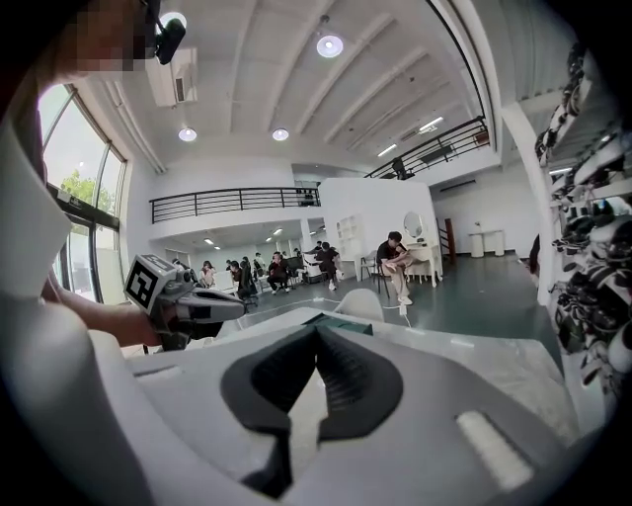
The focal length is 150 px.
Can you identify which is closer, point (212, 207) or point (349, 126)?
point (212, 207)

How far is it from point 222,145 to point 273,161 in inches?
80.97

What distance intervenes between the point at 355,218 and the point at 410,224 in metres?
1.623

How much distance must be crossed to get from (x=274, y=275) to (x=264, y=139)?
5.400 metres

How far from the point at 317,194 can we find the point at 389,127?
487.9 cm

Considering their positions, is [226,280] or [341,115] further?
[341,115]

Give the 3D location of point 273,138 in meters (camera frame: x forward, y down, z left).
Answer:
(5.227, -4.717, 1.818)

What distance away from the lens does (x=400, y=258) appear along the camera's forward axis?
2303 millimetres

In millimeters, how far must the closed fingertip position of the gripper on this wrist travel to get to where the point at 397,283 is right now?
2570

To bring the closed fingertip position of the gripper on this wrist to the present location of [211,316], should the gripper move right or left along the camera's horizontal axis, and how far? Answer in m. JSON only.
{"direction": "left", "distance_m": 0.151}

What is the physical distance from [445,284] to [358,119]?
22.676 ft

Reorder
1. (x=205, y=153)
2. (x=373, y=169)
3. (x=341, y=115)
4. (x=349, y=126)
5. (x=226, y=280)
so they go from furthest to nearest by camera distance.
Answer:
1. (x=373, y=169)
2. (x=349, y=126)
3. (x=341, y=115)
4. (x=205, y=153)
5. (x=226, y=280)

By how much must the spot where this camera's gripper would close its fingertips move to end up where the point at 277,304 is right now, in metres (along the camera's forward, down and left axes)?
(3.267, 1.224, 0.911)

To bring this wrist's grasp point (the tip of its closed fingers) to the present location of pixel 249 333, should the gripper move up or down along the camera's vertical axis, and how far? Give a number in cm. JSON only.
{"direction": "down", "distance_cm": 37.6}

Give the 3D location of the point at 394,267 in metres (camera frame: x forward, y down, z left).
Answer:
(2.177, 0.251, -1.229)

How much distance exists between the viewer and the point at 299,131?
17.639 feet

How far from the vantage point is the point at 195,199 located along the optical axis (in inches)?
151.97

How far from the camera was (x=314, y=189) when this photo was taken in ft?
20.135

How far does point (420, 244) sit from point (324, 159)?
18.994ft

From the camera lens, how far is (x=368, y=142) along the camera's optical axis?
6.561m

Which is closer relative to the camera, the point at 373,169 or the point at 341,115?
the point at 341,115

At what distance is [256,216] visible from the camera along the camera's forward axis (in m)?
4.743

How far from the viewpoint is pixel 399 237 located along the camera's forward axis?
2.355 m

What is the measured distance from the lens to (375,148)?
7034mm

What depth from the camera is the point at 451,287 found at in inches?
85.33

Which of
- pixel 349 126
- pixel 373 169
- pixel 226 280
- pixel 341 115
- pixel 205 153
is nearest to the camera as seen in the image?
pixel 226 280

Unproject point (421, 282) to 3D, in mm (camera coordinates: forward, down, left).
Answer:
(2784, 663, -2255)
